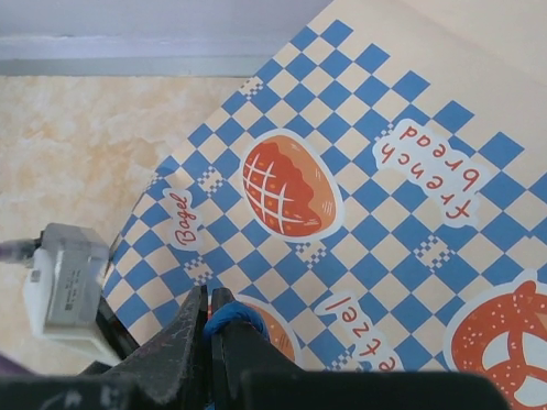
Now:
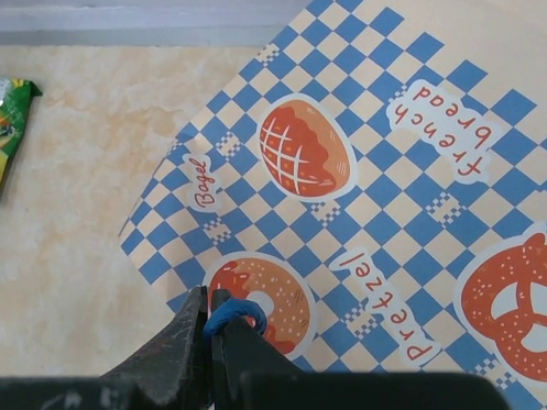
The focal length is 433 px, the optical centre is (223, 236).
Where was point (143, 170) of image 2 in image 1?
[127, 204]
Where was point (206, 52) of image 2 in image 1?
[188, 82]
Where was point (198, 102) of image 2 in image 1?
[181, 134]
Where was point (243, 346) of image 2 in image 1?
on the gripper
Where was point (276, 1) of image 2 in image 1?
[257, 32]
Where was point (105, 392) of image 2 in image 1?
on the gripper
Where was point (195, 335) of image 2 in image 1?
on the gripper
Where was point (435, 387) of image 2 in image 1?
on the gripper
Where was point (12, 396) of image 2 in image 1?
on the gripper
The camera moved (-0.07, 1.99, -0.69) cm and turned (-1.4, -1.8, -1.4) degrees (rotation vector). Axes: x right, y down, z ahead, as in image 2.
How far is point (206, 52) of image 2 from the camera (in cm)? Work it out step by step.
Same point in image 1: (188, 82)
Lens distortion: small
Corrected for the turn = (188, 82) rotated by (1.4, 1.8, 1.4) degrees = (205, 70)
Shift in y = 70 - 52 = 18 px
Pixels from centre = 70 - 236 = -166 px
Depth = (focal length * move down - pixels from centre * move ahead) / shift = (433 * 1.99 - (-166) * (-0.69)) / 18 = (861.67 - 114.54) / 18 = 747.13 / 18 = 41.5 cm
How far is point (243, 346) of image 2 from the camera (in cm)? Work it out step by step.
Same point in image 1: it moves with the camera, so can't triangulate
Estimated depth ~ 9.1 cm
